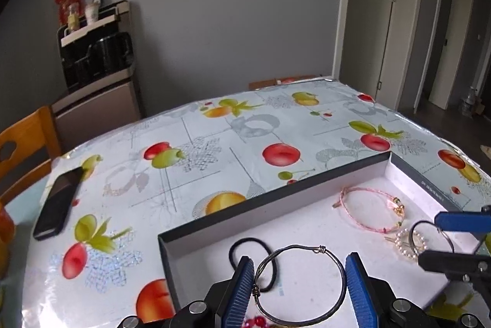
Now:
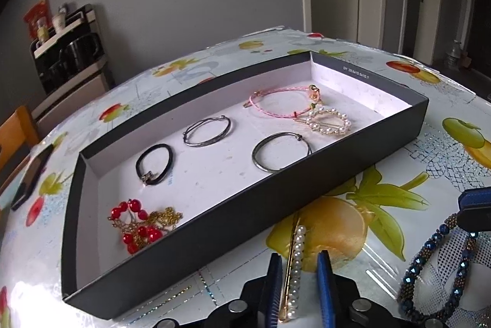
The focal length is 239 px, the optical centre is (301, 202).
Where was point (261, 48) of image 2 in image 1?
[319, 108]
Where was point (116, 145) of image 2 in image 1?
[202, 233]
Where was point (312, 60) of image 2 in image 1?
[390, 160]
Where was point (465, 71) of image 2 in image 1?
[477, 118]
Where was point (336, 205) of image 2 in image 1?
hidden
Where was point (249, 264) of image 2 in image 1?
out of view
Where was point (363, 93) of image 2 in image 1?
[433, 209]
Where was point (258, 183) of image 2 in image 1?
out of view
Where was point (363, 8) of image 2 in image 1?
[389, 48]
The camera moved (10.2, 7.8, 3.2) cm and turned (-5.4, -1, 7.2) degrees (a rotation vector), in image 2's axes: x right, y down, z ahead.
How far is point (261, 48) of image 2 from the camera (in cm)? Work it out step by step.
In image 1: (319, 108)
Lens distortion: too large to triangulate
Depth by eye ≈ 42.0 cm
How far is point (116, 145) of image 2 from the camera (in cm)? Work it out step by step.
In image 1: (202, 233)
Lens distortion: too large to triangulate
Depth by eye ≈ 18.5 cm
